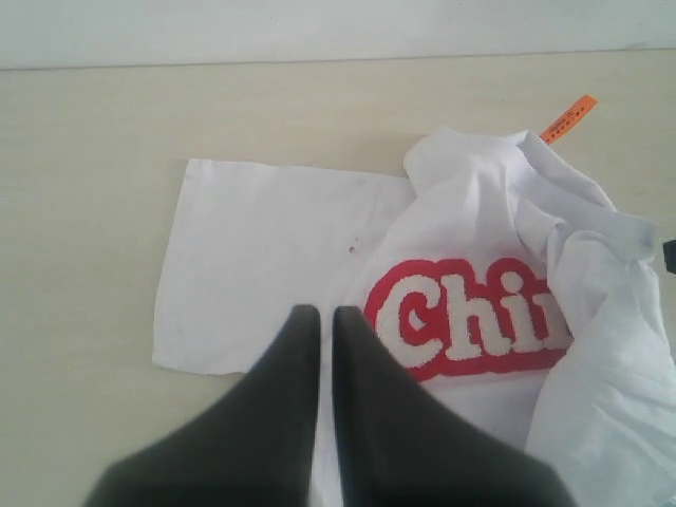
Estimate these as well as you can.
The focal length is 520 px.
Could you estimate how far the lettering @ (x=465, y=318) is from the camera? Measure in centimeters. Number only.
37.4
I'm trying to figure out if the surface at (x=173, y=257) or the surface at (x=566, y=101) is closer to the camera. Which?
surface at (x=173, y=257)
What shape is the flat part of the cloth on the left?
It is roughly rectangular.
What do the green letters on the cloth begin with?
They're white, not green; they begin with "Chi".
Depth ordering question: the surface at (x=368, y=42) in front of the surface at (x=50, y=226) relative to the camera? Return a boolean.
false
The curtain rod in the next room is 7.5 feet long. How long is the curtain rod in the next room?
7.5 feet
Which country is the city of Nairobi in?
Kenya
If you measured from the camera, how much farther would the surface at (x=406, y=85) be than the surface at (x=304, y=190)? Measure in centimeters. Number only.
6.3
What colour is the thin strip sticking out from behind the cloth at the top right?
Orange
